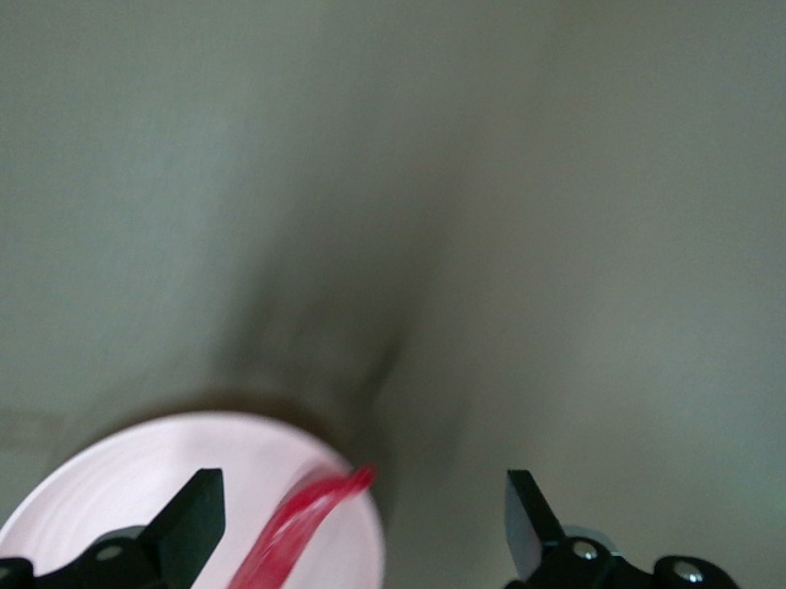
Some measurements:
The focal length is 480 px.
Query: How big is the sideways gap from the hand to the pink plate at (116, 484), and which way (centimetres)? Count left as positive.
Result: 13.5
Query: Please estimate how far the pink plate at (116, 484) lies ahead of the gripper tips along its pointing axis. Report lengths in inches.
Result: 3.0
